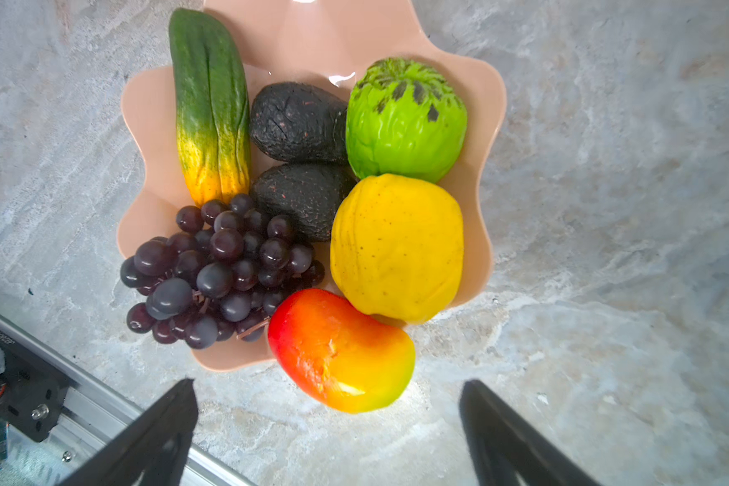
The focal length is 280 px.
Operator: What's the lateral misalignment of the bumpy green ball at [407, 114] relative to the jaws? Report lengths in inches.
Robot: From here, 1.4 inches right.
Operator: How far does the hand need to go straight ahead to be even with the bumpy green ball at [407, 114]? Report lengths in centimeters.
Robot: That'd be 8.2 centimeters.
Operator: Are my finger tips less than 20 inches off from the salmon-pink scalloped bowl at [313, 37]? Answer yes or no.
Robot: yes
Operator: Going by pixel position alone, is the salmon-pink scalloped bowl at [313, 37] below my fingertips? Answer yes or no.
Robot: No.
